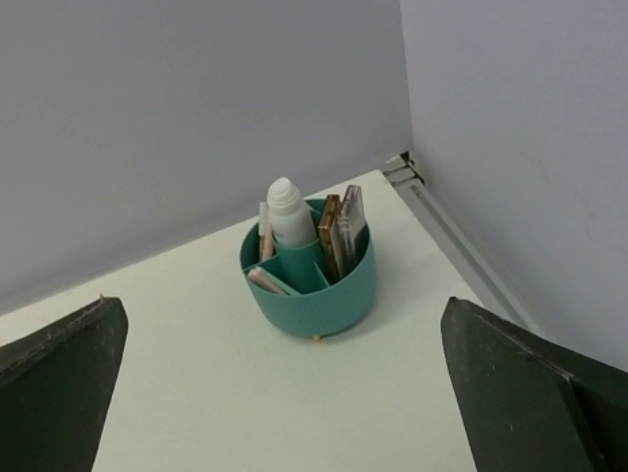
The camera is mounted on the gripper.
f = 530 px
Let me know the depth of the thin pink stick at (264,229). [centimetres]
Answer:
58 centimetres
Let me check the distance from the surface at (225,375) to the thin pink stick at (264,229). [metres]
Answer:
0.17 metres
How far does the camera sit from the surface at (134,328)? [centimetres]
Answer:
67 centimetres
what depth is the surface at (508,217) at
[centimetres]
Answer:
62 centimetres
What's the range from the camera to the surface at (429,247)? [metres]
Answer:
0.67 metres
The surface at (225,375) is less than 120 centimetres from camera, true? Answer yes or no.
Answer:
Yes
